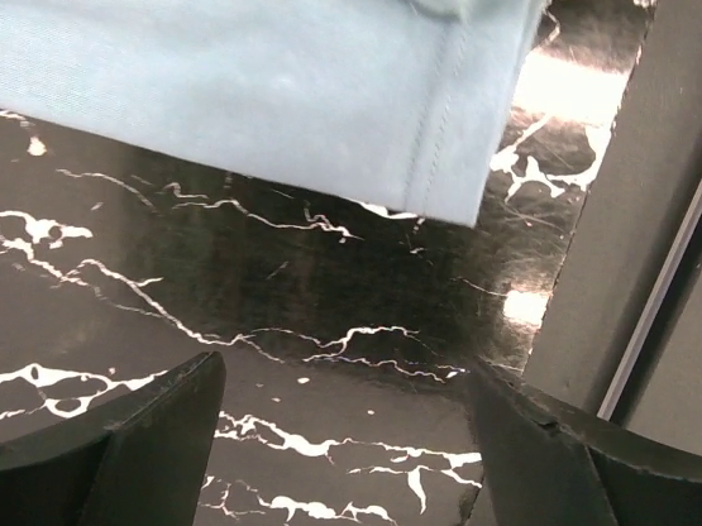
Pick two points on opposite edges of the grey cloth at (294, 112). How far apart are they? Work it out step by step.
True size ≈ 17.3 cm
Endpoints: (17, 112), (507, 112)
Size in pixels = 507 - 17 = 490 px
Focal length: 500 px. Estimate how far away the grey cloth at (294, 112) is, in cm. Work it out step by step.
Depth = focal length × true size / size in pixels = 500 × 17.3 / 490 = 17.7 cm
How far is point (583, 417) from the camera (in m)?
0.099
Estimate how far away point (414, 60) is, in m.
0.157
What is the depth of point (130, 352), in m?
0.206
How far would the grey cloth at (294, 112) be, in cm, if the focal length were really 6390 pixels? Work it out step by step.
Depth = focal length × true size / size in pixels = 6390 × 17.3 / 490 = 225.6 cm
